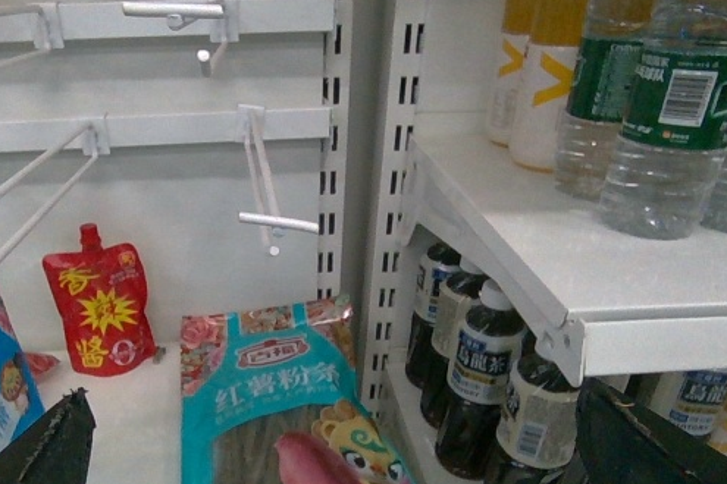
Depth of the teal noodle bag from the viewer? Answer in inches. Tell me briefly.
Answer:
I'd say 18.5 inches.
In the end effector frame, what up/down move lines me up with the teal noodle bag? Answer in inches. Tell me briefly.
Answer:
Looks like 11.7 inches down.
